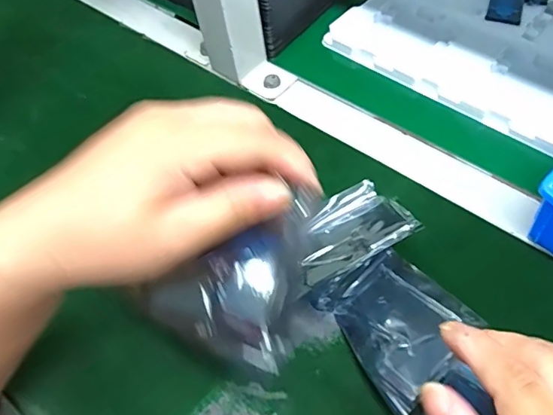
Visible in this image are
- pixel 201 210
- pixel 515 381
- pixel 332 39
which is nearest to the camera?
pixel 515 381

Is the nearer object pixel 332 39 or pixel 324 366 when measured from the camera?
pixel 324 366

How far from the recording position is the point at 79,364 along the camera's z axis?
1.126ft

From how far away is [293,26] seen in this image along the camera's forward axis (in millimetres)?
518

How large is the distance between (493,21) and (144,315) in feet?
1.455

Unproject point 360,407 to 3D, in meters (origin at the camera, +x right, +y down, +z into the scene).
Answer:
(0.052, 0.123, 0.305)

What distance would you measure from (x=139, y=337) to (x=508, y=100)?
37.5 centimetres

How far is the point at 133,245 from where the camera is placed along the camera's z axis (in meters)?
0.206

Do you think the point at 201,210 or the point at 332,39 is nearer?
the point at 201,210

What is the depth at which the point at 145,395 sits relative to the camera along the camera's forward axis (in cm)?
32.9

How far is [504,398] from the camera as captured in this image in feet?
0.558

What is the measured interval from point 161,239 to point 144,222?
0.034 ft

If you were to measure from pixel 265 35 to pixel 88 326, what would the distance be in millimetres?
303

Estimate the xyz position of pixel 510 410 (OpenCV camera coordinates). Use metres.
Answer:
(0.083, 0.072, 0.168)

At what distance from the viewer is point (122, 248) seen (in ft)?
0.674

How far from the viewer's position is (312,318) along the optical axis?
0.343 meters

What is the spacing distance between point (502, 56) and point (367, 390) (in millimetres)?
359

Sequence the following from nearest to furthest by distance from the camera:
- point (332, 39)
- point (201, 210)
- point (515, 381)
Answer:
point (515, 381), point (201, 210), point (332, 39)

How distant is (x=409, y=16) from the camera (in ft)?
1.749

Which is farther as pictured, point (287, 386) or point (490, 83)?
point (490, 83)

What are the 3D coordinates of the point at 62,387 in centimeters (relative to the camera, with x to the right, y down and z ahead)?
(-13.2, 11.3, 33.8)

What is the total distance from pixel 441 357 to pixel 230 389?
13.4 cm

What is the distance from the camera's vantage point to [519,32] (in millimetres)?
491
